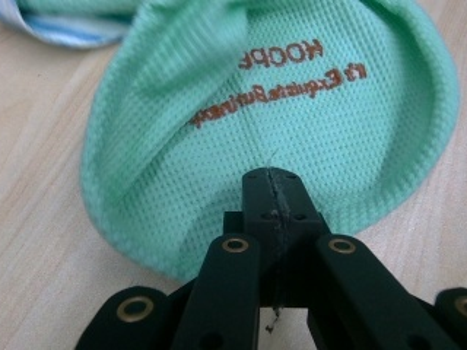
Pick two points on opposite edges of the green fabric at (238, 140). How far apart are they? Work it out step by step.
Actual size: about 12.8 cm
Edge pixels: (86, 140), (447, 140)
Apparent size = 447 - 86 = 361 px
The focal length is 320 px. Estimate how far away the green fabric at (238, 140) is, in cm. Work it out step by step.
Depth = focal length * actual size / apparent size = 320 * 12.8 / 361 = 11.3 cm
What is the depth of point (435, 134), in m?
0.119
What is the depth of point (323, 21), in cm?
11.7
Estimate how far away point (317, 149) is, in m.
0.101
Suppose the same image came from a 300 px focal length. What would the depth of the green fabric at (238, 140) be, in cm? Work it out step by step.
Depth = focal length * actual size / apparent size = 300 * 12.8 / 361 = 10.6 cm
